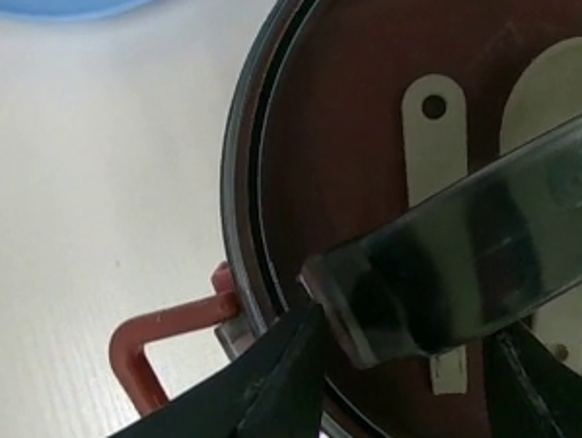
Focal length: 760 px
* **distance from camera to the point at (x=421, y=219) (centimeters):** 12.1
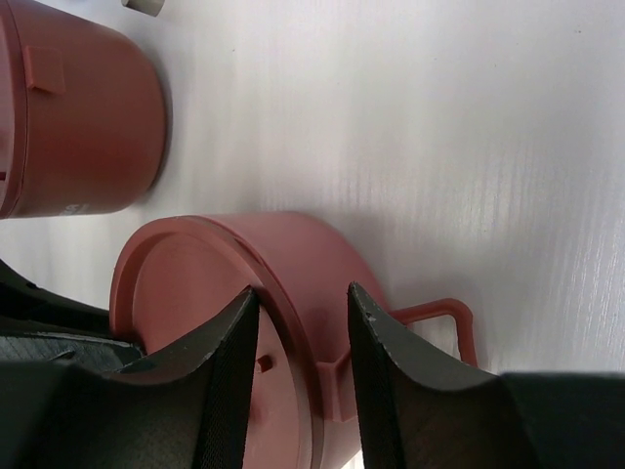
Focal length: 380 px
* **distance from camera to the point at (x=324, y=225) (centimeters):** 19.6
